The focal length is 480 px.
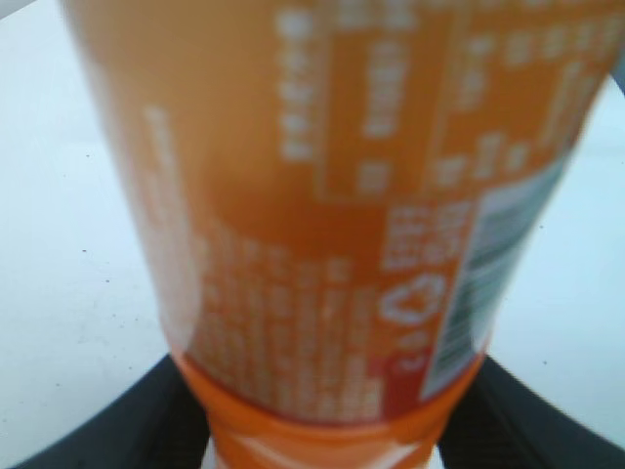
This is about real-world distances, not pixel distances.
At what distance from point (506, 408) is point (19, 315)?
0.642 ft

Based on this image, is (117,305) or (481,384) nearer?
(481,384)

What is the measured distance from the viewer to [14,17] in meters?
0.399

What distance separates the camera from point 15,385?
0.180 m

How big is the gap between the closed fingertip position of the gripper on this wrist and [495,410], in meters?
0.047

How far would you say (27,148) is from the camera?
0.917 ft

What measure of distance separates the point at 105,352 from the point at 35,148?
0.151 meters

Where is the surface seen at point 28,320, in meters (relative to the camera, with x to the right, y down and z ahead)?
(-0.117, 0.042, 0.200)

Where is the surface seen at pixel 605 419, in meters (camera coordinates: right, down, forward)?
(0.105, 0.072, 0.173)

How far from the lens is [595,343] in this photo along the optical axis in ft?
0.640

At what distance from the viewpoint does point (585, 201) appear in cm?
25.6

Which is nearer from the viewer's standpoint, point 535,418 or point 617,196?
point 535,418

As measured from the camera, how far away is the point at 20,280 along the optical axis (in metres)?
0.214

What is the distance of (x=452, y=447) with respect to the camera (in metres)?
0.102

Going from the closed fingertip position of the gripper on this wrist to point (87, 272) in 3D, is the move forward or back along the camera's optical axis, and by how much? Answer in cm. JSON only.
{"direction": "forward", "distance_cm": 9.8}

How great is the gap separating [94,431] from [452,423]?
6.9cm

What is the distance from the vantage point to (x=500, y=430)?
79 millimetres

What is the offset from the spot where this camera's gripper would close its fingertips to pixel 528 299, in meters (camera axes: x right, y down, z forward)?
(0.092, 0.000, 0.091)

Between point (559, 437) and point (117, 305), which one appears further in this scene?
point (117, 305)

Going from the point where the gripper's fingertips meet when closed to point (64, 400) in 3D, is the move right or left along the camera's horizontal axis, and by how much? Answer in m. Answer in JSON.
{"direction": "left", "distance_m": 0.093}

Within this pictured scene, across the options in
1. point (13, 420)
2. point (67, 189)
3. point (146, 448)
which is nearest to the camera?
point (146, 448)

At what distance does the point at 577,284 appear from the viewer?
0.710 ft

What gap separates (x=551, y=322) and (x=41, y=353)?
0.676 ft

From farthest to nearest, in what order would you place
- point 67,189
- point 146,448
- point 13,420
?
point 67,189
point 13,420
point 146,448

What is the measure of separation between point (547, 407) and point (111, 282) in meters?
0.184

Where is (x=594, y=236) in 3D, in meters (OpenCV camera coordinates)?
(0.138, 0.009, 0.237)

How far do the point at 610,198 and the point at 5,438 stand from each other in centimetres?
29.2
